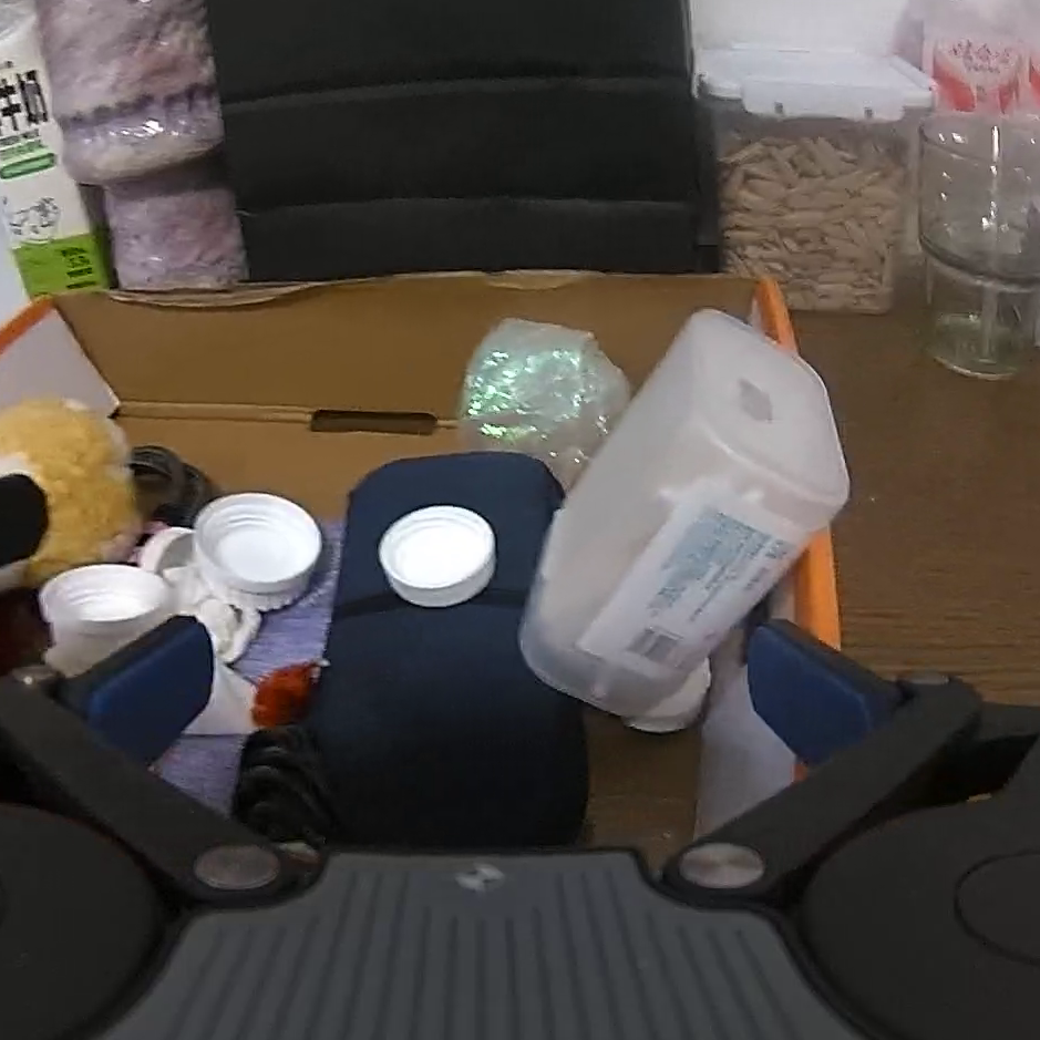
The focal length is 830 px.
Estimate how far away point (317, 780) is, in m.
0.175
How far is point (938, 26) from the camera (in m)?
0.346
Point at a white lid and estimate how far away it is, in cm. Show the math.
Location: (435, 552)
Opposite edges: (386, 574), (494, 538)
Size in the image = √((494 − 386)² + (574 − 538)²) = 114 px
Real size ≈ 3.0 cm
Distance = focal length × real size / size in the image = 830 × 3.0 / 114 = 21.8 cm
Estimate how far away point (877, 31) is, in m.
0.402
